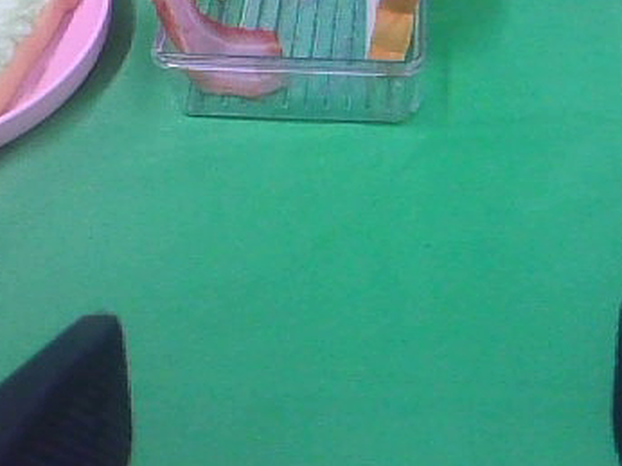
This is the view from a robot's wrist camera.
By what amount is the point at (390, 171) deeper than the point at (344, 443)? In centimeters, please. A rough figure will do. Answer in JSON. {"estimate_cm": 7}
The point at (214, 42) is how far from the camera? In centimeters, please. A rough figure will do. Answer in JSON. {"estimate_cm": 45}
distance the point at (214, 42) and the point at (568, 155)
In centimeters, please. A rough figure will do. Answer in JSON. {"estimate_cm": 19}
